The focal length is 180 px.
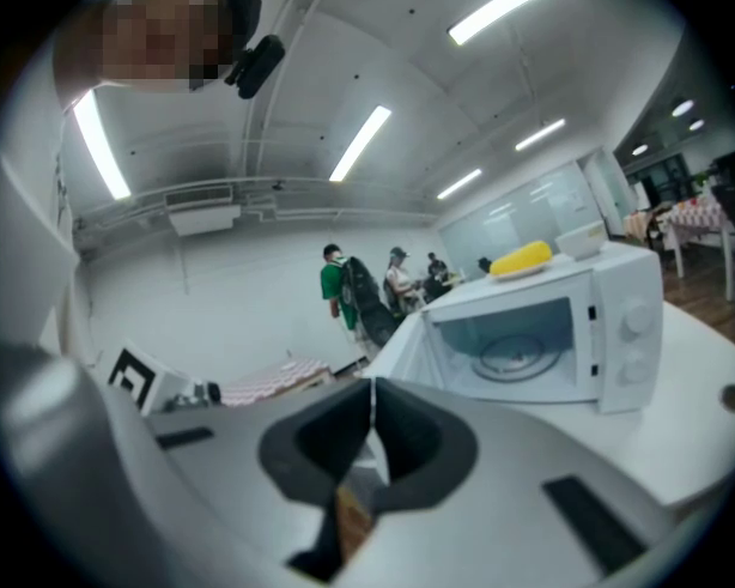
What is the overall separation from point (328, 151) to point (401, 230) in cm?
280.2

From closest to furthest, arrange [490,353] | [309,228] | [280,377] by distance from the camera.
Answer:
1. [490,353]
2. [280,377]
3. [309,228]

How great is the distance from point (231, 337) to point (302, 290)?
1.334m

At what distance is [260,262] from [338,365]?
7.144 feet

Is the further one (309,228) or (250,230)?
(309,228)

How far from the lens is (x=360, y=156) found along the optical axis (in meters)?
3.068

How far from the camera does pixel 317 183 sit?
3129mm

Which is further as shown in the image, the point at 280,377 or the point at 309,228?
the point at 309,228

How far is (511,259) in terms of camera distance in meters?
0.322

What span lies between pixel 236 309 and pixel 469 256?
19.040 feet

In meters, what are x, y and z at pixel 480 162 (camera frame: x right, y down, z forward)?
(3.050, -3.567, 3.723)

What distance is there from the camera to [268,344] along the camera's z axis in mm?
2520

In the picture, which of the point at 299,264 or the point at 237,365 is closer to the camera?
the point at 237,365

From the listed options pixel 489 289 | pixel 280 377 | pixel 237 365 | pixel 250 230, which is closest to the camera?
pixel 489 289

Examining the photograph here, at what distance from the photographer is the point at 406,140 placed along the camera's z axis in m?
2.933

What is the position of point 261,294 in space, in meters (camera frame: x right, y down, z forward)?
(-1.679, 0.004, 2.636)

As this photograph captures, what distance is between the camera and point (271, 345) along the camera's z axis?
253.3 centimetres

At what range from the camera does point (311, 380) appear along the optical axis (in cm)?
110.9

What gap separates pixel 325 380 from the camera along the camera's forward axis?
3.824 ft

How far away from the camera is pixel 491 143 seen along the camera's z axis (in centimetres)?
312.6

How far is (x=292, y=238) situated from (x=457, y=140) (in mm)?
4327

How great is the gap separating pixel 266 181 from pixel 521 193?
566.5cm

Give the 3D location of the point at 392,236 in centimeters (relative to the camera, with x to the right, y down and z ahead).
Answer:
(63.3, -148.9, 451.0)
